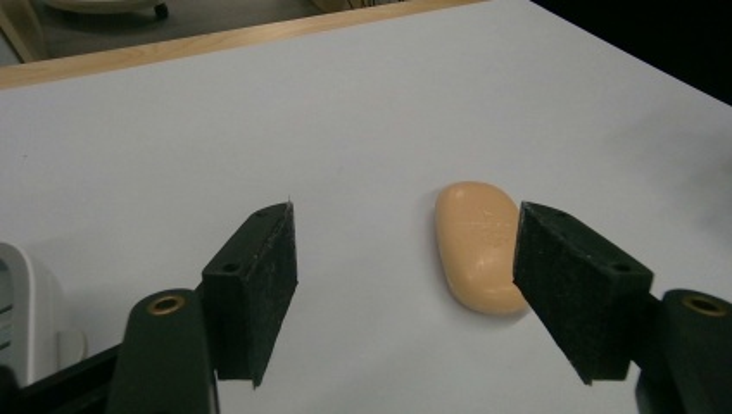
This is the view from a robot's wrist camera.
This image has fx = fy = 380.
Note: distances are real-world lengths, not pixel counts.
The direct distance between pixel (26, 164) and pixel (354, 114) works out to 9.2 inches.
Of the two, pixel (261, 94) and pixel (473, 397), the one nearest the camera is pixel (473, 397).
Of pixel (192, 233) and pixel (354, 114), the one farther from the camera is pixel (354, 114).
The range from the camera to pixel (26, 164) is 9.8 inches.
